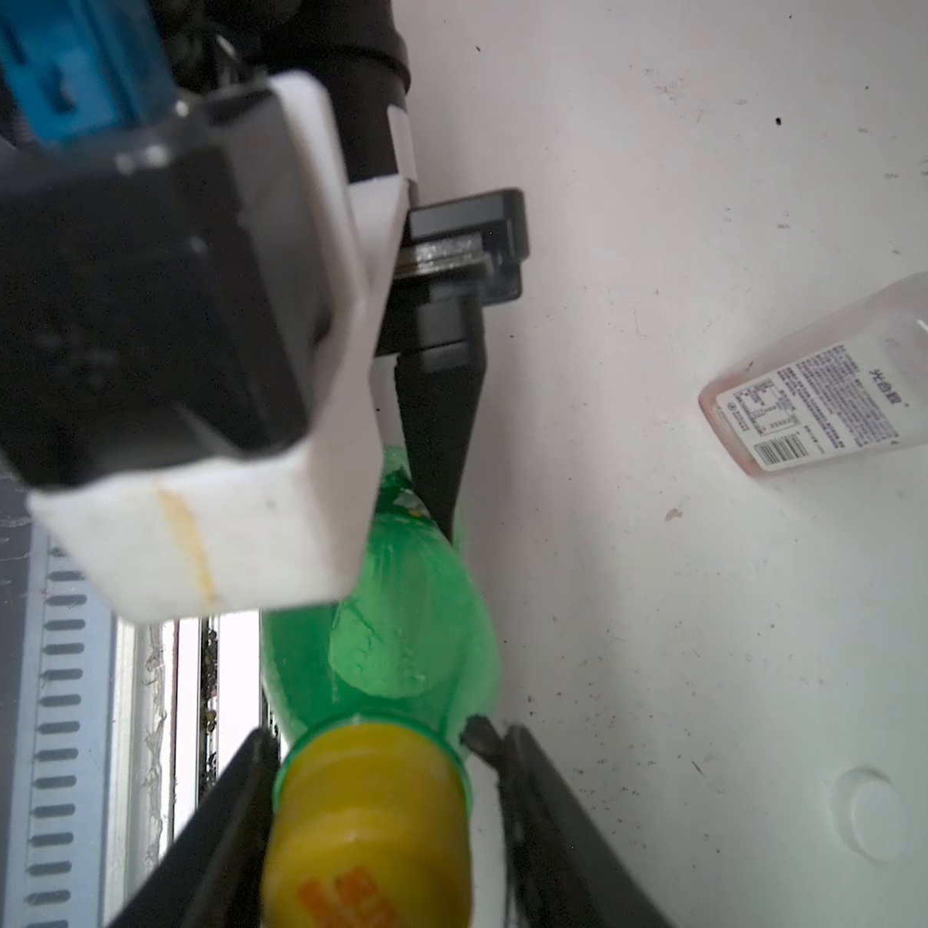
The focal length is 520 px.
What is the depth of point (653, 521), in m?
0.314
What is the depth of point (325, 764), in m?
0.074
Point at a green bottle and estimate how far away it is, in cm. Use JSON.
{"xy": [390, 778], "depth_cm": 7.2}
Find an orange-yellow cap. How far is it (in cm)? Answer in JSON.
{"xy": [370, 842], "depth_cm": 6.6}
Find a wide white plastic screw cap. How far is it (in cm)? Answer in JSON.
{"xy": [870, 817], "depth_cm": 29.6}
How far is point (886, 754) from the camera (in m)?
0.308
